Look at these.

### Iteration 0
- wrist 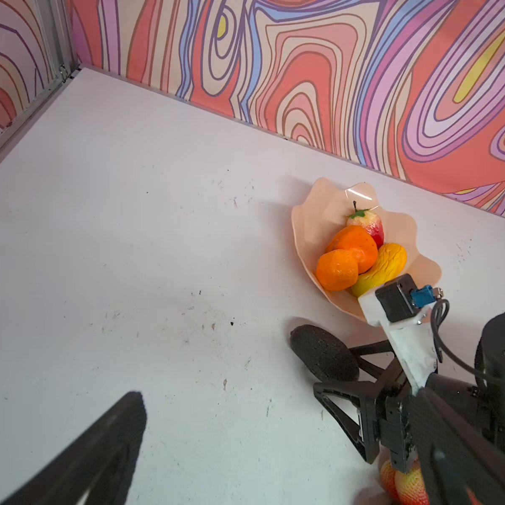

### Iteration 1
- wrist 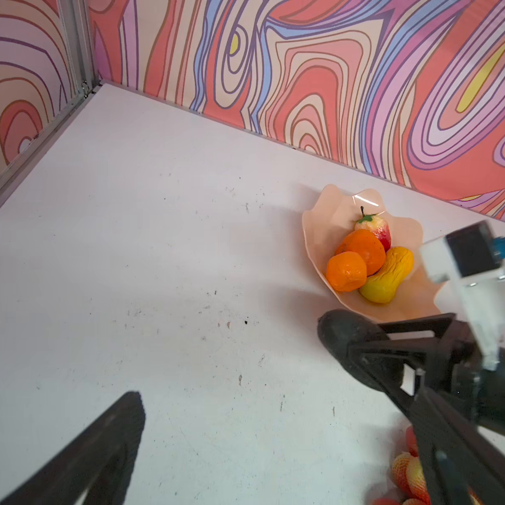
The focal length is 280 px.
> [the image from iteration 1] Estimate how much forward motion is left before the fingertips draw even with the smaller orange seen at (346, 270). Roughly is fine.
Approx. 0.28 m.
